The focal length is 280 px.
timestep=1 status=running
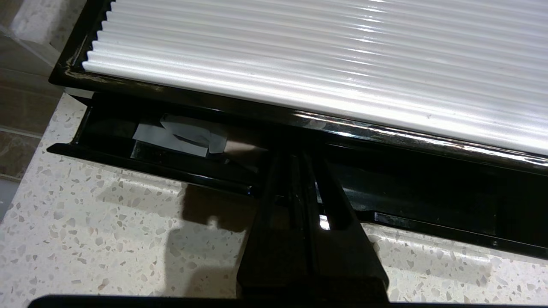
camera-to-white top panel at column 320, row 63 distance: 10cm
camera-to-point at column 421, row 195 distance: 14cm
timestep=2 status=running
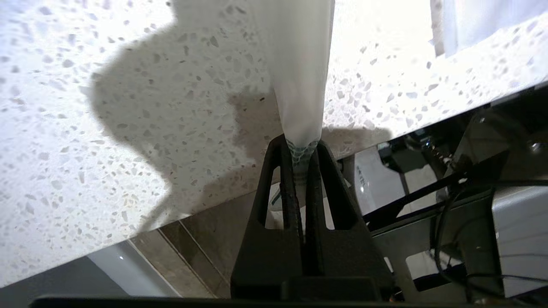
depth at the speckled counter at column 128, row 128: 14cm
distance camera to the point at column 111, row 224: 16cm
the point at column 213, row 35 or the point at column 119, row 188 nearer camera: the point at column 213, row 35
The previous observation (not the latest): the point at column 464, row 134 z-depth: 10cm
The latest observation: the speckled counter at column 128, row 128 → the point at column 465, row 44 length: 16cm
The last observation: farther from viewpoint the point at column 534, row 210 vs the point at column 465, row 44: the point at column 534, row 210
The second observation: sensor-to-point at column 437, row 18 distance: 11cm
